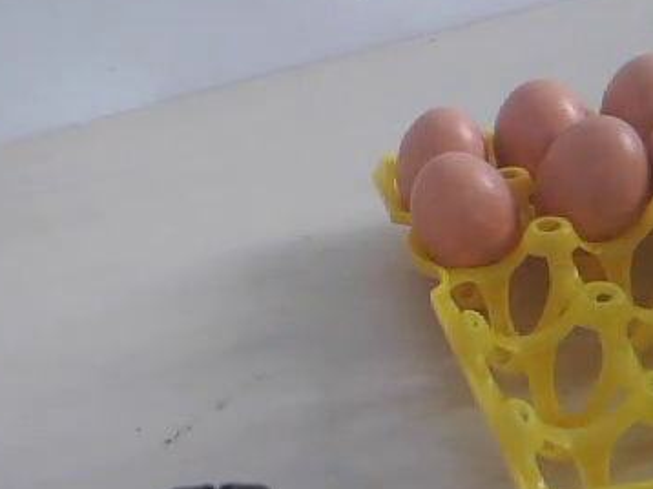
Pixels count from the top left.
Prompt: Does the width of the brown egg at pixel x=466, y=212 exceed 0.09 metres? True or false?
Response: false

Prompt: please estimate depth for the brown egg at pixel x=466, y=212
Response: 0.36 metres

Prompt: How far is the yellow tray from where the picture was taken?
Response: 0.31 metres

